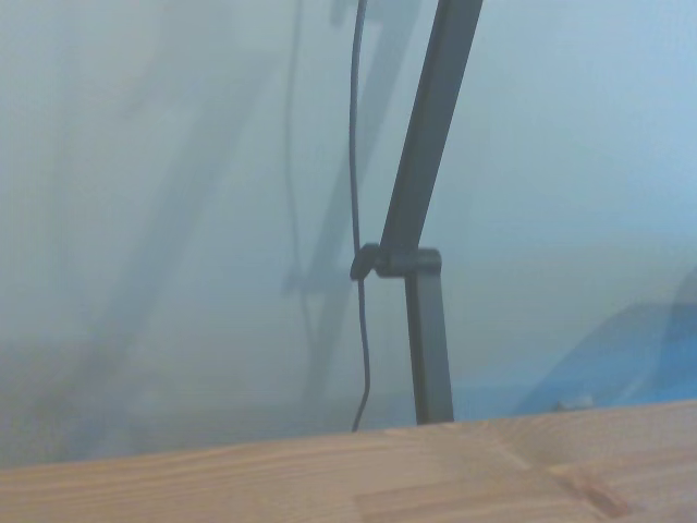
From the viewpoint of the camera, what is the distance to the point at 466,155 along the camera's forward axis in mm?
664

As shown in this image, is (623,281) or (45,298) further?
(623,281)

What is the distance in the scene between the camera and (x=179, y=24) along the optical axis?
503mm

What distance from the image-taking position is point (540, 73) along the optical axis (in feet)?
2.066

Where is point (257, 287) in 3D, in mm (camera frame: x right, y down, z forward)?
(-93, 23, 701)

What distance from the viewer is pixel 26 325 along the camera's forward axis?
0.623 metres

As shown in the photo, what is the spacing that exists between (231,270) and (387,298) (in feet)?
0.651

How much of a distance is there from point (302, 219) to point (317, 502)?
0.336 metres

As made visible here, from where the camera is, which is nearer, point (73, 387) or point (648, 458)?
point (648, 458)

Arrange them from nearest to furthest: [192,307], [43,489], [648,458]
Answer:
[43,489], [648,458], [192,307]

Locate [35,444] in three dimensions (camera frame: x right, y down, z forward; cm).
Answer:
(-33.3, 19.2, 72.4)

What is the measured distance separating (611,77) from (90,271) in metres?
0.529

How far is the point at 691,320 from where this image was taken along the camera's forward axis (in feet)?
3.297

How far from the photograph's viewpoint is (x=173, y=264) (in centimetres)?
64.3

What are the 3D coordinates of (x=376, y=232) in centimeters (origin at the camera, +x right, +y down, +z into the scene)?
(3.1, -3.4, 69.7)

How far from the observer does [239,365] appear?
76.3 centimetres

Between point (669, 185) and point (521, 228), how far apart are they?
194mm

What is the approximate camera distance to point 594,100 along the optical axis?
67.2 cm

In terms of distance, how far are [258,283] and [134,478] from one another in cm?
35.4

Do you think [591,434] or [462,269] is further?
[462,269]

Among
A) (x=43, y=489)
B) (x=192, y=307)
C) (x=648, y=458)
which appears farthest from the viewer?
(x=192, y=307)

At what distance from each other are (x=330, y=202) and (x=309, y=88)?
0.414ft

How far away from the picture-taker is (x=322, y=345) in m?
0.797
